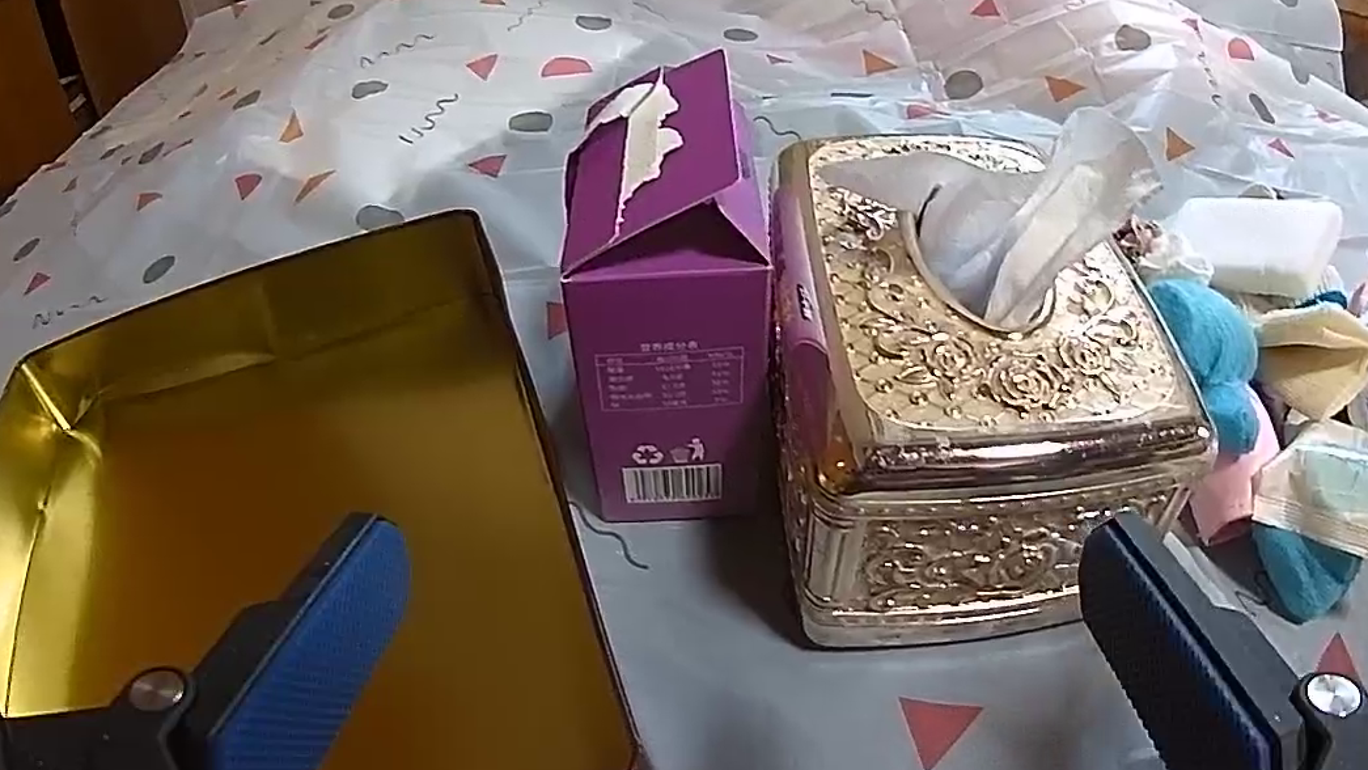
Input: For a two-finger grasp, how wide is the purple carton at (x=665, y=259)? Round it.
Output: It measures about 0.06 m.
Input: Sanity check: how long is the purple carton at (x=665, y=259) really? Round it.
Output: Roughly 0.16 m at its longest.
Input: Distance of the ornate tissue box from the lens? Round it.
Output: 0.19 m.
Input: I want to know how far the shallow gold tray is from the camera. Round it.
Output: Somewhere near 0.31 m.
